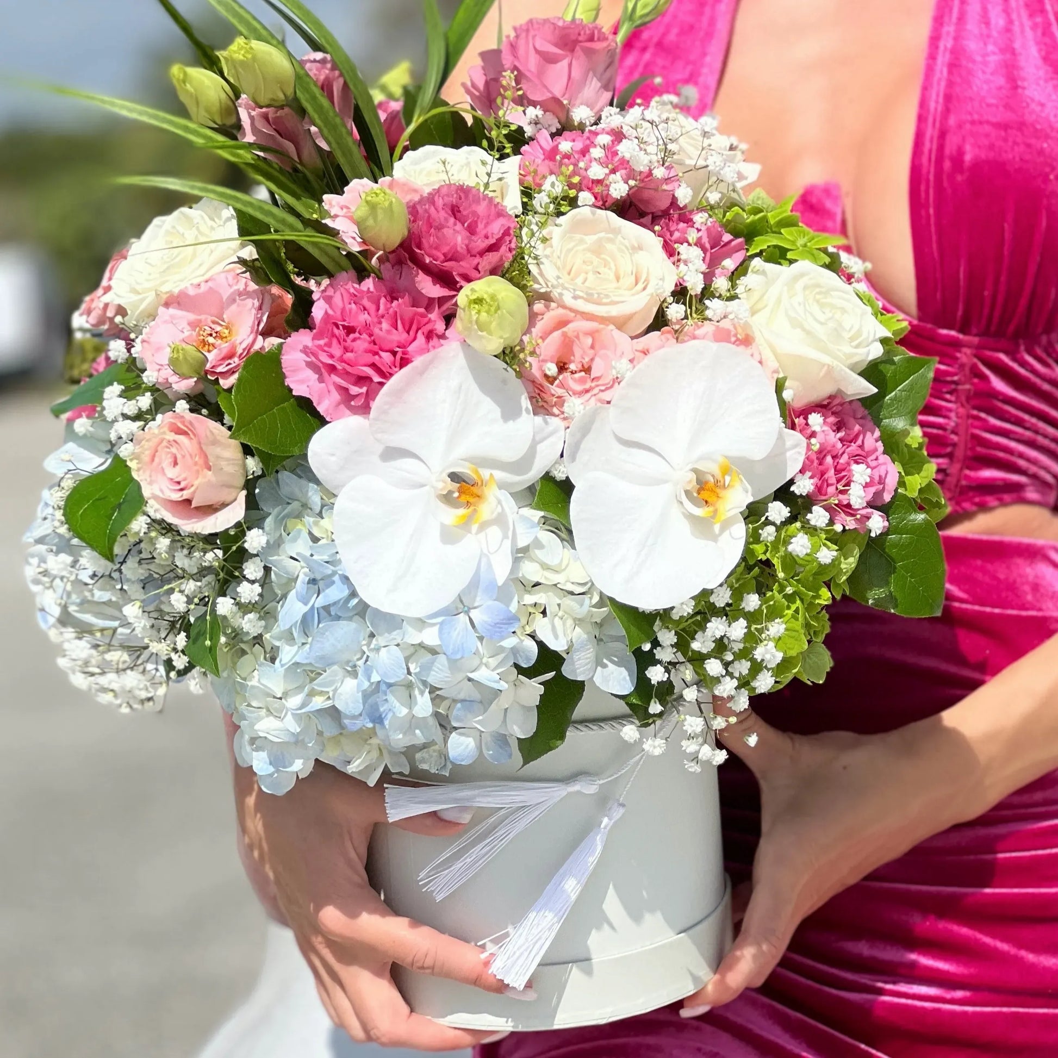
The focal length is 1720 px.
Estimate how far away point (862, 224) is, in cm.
94.8
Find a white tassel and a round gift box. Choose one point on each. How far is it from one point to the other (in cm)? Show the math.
White tassel: pixel (550, 909), depth ≈ 75.5 cm
Round gift box: pixel (619, 903), depth ≈ 77.8 cm
Difference across the image ≈ 3.2 cm
Depth difference = 77.8 - 75.5 = 2.3 cm
Straight-line distance = sqrt(difference across the image^2 + depth difference^2) = sqrt(3.2^2 + 2.3^2) = 3.9 cm
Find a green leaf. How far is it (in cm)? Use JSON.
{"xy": [253, 211], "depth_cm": 69.1}
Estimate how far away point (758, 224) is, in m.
0.797
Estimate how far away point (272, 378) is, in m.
0.709
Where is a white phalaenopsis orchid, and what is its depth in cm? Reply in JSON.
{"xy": [434, 478], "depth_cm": 68.8}
